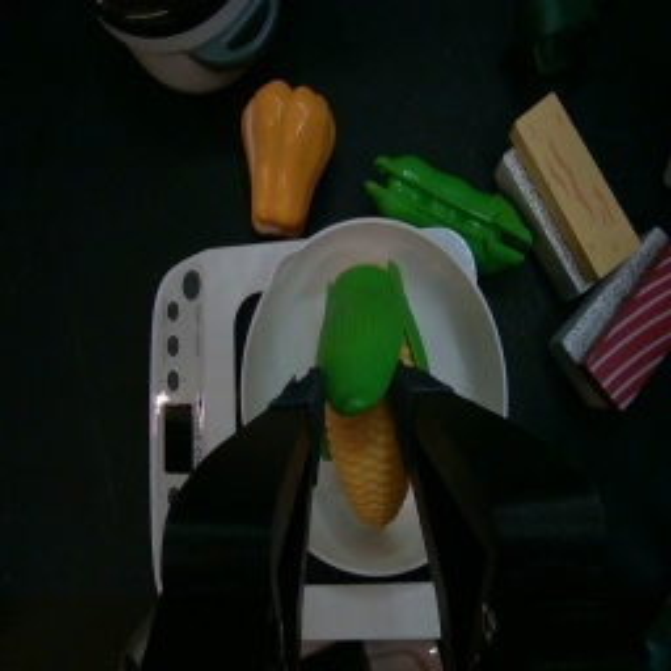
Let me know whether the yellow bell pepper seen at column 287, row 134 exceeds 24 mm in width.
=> Yep
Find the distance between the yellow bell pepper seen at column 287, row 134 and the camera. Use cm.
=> About 22.7 cm
